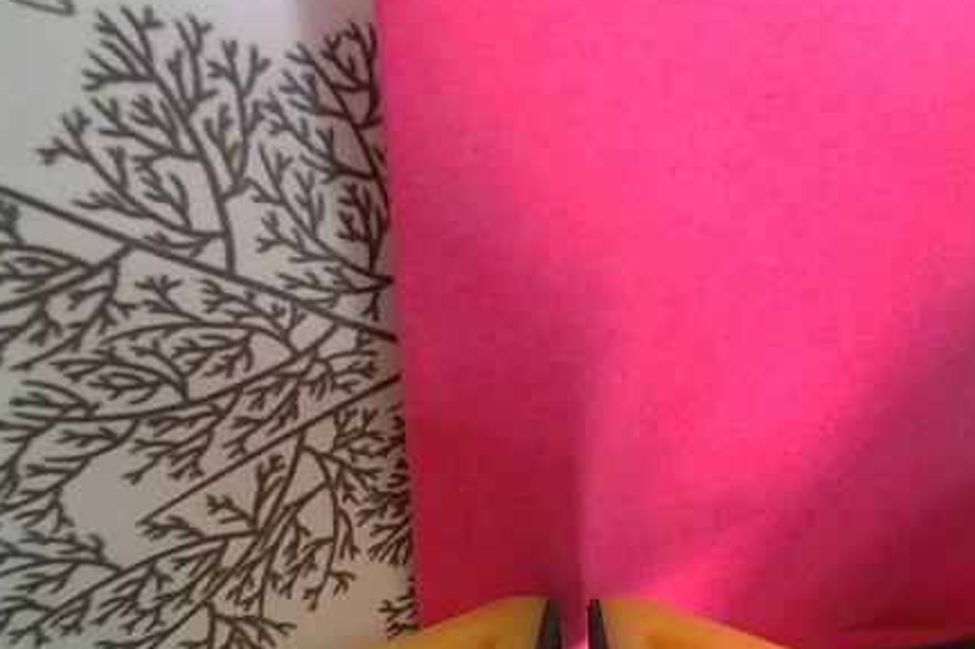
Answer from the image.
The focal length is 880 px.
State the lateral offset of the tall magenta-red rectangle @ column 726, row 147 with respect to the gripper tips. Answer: Right: 1.4 centimeters.
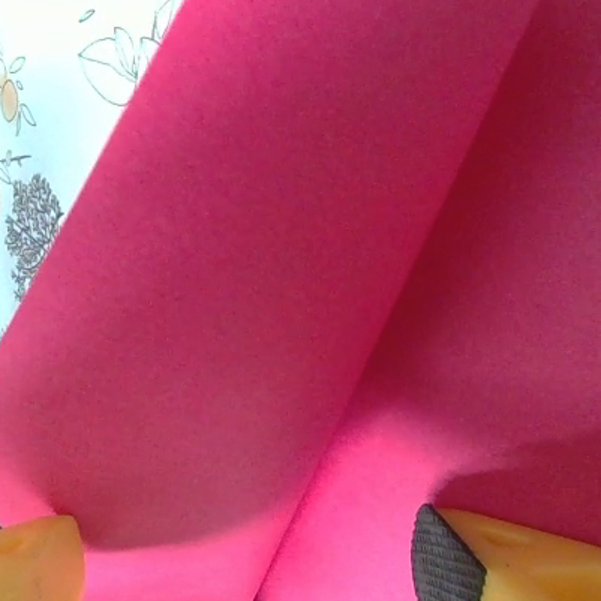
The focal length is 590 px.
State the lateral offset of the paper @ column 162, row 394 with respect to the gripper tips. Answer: Left: 1.3 centimeters.
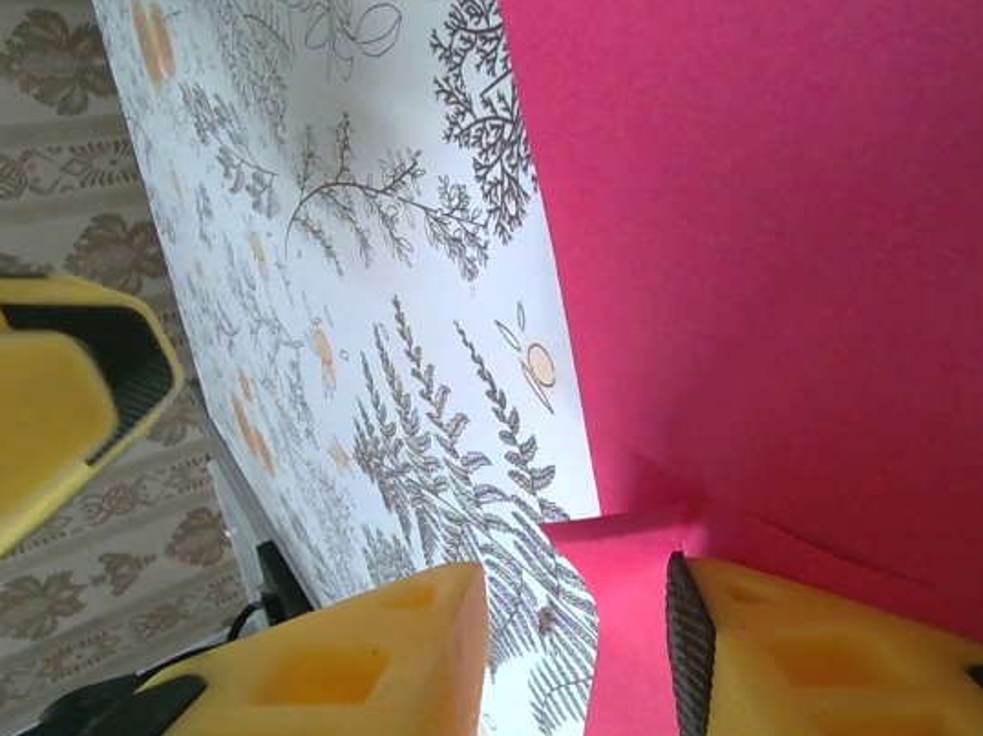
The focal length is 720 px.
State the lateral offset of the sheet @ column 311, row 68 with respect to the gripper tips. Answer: Left: 6.0 centimeters.
